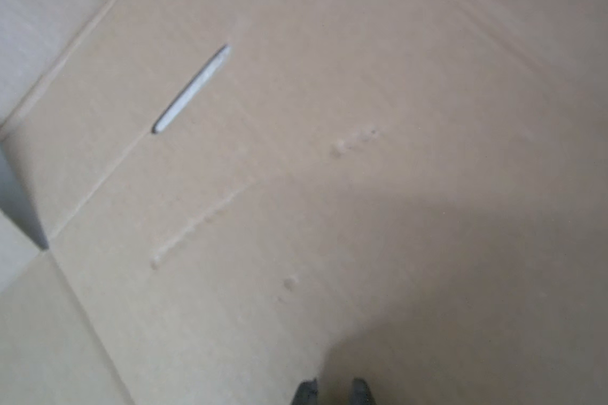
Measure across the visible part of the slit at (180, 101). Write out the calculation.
Real size ≈ 4.0 cm
Edge pixels: (153, 134), (229, 45)
Apparent size = √((229 − 153)² + (134 − 45)²) = 117 px
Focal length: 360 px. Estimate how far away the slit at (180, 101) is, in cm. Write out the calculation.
Distance from the camera = focal length × real size ÷ apparent size = 360 × 4.0 ÷ 117 = 12.3 cm
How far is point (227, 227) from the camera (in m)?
0.115
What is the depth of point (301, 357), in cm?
10.2
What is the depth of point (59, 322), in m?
0.126
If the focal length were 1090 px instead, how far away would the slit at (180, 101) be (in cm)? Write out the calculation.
Distance from the camera = focal length × real size ÷ apparent size = 1090 × 4.0 ÷ 117 = 37.3 cm
